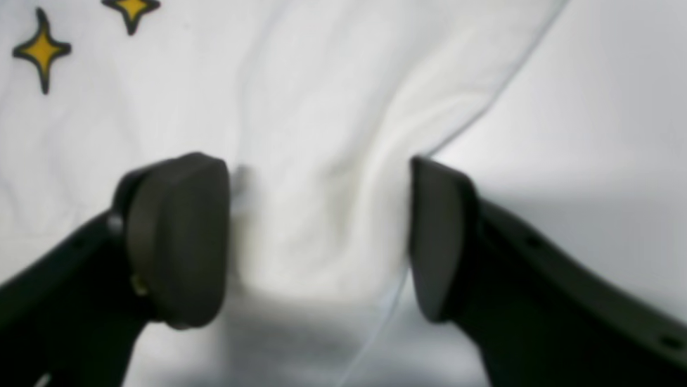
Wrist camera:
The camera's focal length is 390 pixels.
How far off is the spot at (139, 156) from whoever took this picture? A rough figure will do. About 6 inches
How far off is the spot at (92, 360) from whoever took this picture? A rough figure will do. About 3 inches
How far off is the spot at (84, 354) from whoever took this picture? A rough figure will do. About 3 inches
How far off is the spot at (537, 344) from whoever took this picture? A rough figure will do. About 3 inches
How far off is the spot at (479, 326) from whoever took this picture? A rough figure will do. About 3 inches
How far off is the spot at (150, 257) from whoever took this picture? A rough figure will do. About 3 inches
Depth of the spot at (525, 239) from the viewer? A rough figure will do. About 3 inches
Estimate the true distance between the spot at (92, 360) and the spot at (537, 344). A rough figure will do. About 3 inches
